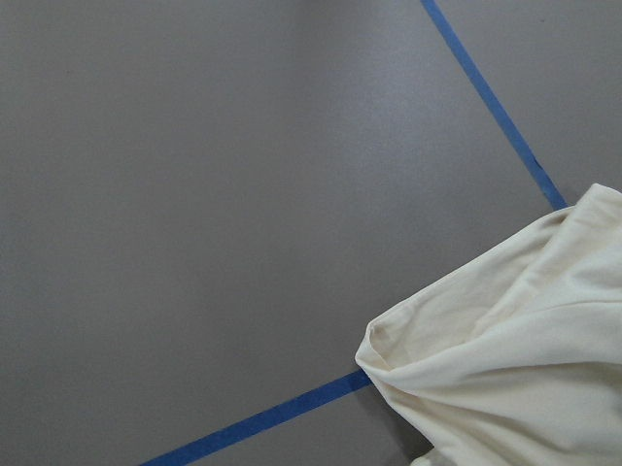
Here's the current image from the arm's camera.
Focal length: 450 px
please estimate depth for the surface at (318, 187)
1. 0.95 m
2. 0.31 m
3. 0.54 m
2
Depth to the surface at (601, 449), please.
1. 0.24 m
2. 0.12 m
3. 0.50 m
1
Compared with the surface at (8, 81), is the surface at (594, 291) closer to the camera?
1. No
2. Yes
2
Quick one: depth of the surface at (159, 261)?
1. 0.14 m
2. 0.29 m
2
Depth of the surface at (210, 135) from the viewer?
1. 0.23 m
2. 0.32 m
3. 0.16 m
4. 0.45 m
2
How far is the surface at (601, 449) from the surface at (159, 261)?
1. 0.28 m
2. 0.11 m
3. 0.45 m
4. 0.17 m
1
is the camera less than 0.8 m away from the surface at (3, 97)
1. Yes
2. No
1
